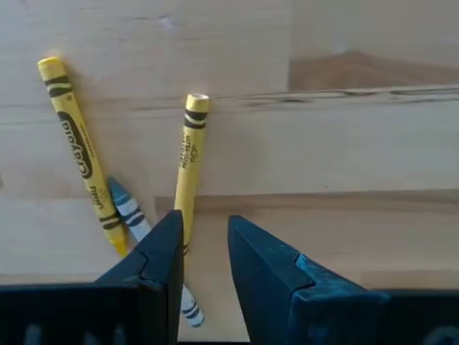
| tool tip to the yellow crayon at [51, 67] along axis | 2.7 cm. |
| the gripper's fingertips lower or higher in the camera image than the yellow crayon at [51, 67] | Lower. |
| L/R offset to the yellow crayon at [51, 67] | Left: 6.1 cm. |
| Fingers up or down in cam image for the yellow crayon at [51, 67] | Up. |
